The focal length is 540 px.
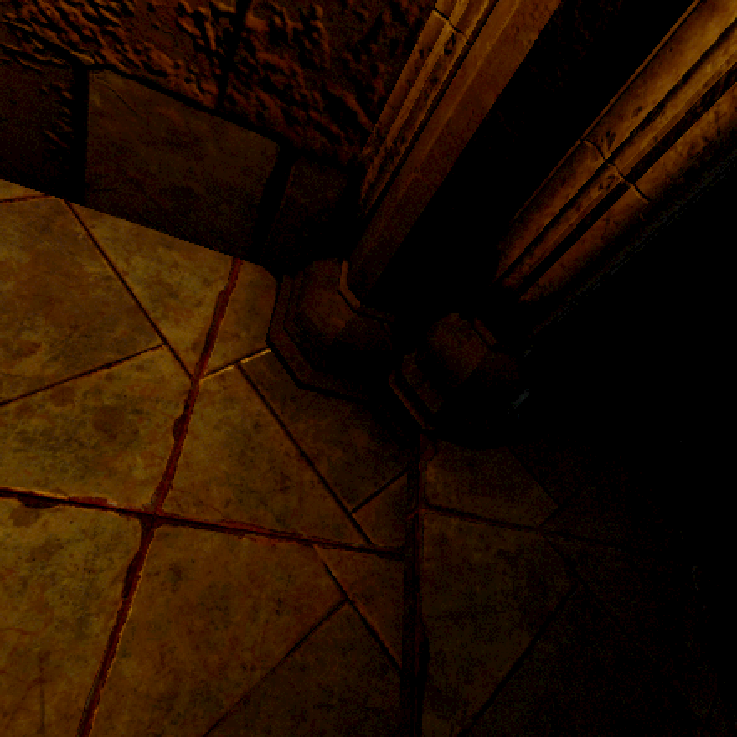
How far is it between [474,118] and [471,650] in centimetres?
136

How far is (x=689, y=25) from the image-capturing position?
94 cm

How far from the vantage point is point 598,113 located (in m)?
1.12

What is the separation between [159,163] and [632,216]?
1.38 meters

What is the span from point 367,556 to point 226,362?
73 centimetres

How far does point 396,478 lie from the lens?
5.87ft

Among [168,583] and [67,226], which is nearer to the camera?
[168,583]

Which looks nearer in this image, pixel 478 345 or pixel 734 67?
pixel 734 67

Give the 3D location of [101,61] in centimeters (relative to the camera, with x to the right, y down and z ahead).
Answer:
(-69, -81, 141)

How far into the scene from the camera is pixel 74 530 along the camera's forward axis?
140 cm

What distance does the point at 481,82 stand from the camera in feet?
3.57

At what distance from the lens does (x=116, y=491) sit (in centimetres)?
147

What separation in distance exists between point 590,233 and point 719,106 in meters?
0.39

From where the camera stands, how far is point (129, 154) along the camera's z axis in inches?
64.8

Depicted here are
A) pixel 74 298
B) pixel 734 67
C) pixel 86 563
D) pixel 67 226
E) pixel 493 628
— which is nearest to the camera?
pixel 734 67

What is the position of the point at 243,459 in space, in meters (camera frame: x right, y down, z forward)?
(-0.35, 0.25, 1.63)

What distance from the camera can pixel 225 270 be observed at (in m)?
1.93

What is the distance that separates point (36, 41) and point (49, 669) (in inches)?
57.9

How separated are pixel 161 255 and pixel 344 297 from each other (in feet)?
2.15

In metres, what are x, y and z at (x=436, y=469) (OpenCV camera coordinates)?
(0.23, 0.31, 1.74)

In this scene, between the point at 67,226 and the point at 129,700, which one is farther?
the point at 67,226

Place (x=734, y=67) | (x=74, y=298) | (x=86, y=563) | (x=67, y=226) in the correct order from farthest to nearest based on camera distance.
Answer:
(x=67, y=226) → (x=74, y=298) → (x=86, y=563) → (x=734, y=67)

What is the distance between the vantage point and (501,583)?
1.64m
